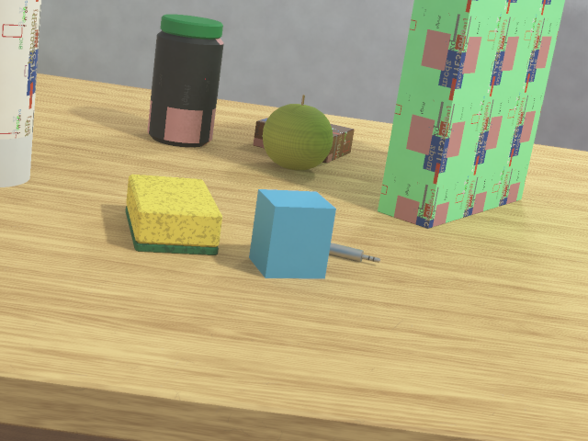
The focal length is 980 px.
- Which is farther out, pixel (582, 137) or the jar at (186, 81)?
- pixel (582, 137)
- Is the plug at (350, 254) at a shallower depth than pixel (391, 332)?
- no
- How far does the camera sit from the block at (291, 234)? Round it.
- about 67 cm
